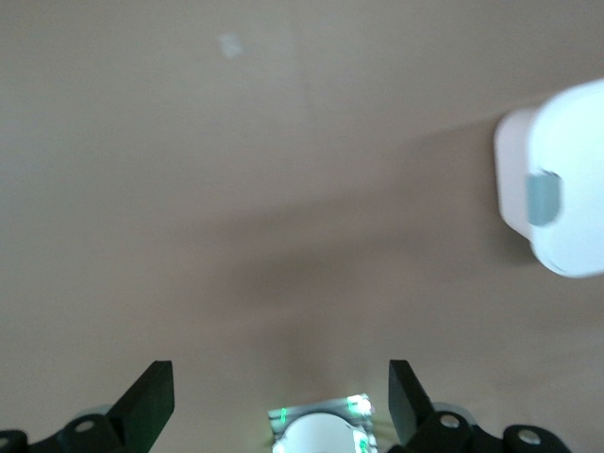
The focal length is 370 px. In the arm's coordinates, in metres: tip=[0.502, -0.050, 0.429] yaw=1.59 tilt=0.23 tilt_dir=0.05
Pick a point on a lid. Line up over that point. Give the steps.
Lid: at (567, 132)
Going straight down, the gripper lands at: (295, 185)
Gap right in the image ~ 0.317 m
Gap up in the image ~ 0.081 m
Image right, in the arm's axes = (cos(yaw), sin(yaw)) = (cos(1.59), sin(1.59)) = (-0.019, 1.000)
Image up, in the arm's axes = (-sin(yaw), cos(yaw)) = (-1.000, -0.019)
Move = gap right * image right + gap up * image up = 0.317 * (-0.019, 1.000) + 0.081 * (-1.000, -0.019) = (-0.087, 0.315) m
Target = tip + move = (0.502, -0.050) + (-0.087, 0.315) = (0.415, 0.265) m
Length of the move = sqrt((-0.087)**2 + 0.315**2) = 0.327 m
Lined up before moving (within 0.02 m)? 0.327 >= 0.02, so no
